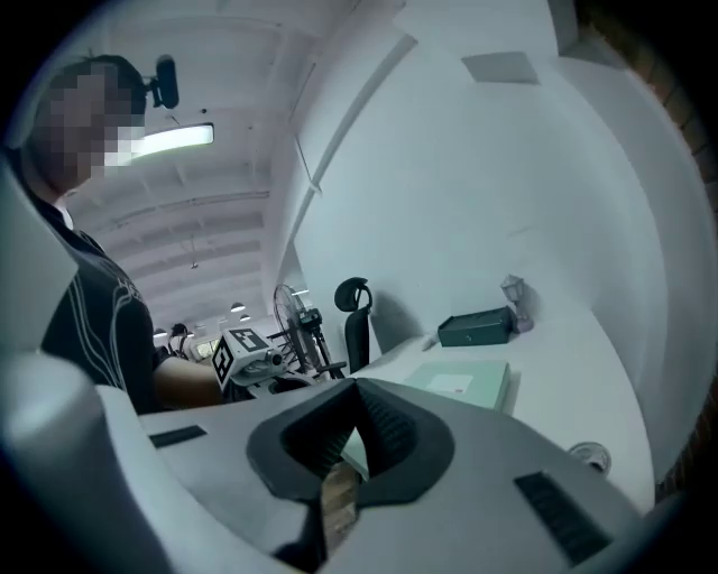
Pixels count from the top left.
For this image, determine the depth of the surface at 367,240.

100.9 centimeters

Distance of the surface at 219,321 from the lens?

406.4 centimeters

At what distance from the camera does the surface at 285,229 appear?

212.3 centimeters

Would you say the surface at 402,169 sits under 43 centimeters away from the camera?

no

